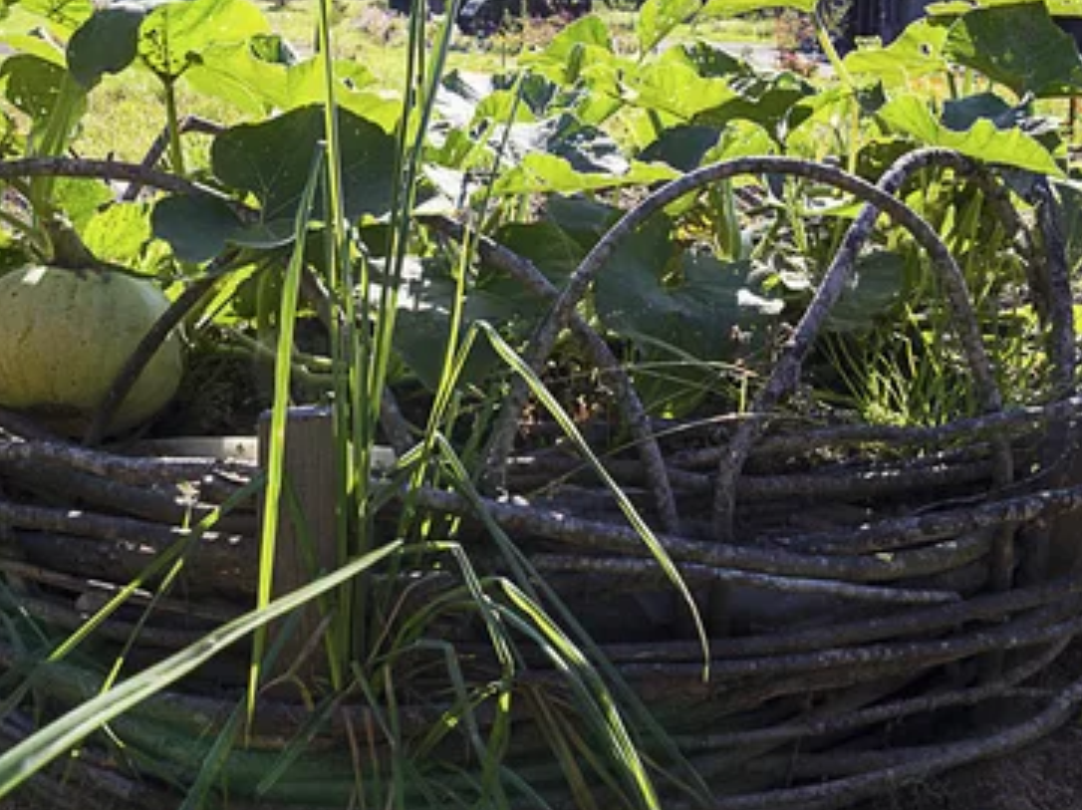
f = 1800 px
**Question:** What is the depth value of the vertical wooden stake @ (303, 518)?
**Answer:** Depth: 210 centimetres.

**Question:** Quick one: depth of the green pumpkin?
**Answer:** Roughly 219 centimetres.

**Question:** If I'm looking through this camera, how far away is the woven willow raised bed?
**Answer:** 218 centimetres, roughly.

**Question:** What's the depth to the spot at pixel (7, 321)?
**Answer:** Looks like 219 centimetres.

**Question:** what is distance of the spot at pixel (1059, 536) to the camera
**Answer:** Roughly 221 centimetres.

**Question:** Depth of the spot at pixel (787, 671) from the viewer?
**Answer:** Estimated at 215 centimetres.

**Question:** How far off is the spot at pixel (1059, 536) from the vertical wooden stake @ (303, 518)?
**Answer:** approx 93 centimetres

**Question:** What is the distance between the spot at pixel (28, 569) and the green pumpkin @ (70, 342), measured point to point?
**Answer:** Around 28 centimetres, point to point.

